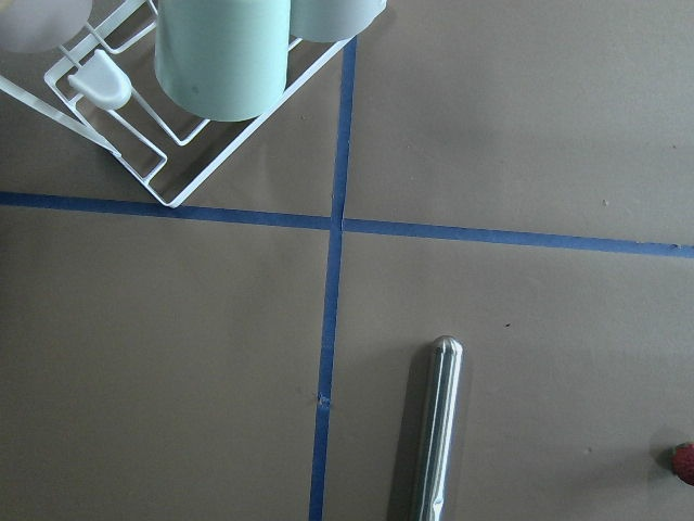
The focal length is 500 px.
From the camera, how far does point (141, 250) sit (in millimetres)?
372

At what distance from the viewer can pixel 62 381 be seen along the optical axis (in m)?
0.368

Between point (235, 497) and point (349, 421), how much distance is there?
0.101 meters

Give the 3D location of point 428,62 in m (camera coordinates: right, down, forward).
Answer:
(0.062, -0.152, 0.383)

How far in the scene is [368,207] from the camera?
1.246ft

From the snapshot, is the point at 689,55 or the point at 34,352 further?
the point at 689,55

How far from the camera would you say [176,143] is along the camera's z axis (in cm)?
37.2

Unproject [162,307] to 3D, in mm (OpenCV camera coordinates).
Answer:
(-137, 33, 372)

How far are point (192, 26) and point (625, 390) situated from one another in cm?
38.4

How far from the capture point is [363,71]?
0.381m

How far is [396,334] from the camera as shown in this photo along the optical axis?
37.9 centimetres

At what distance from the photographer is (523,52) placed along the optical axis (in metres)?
0.386

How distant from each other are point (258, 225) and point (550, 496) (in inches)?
11.86

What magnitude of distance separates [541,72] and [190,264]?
304 mm

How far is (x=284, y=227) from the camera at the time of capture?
37.7cm

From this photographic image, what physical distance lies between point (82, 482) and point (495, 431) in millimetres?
307

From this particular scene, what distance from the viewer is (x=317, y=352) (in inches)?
14.82

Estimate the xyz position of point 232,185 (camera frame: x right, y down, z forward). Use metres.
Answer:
(-0.086, -0.058, 0.376)

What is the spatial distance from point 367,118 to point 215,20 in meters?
0.165
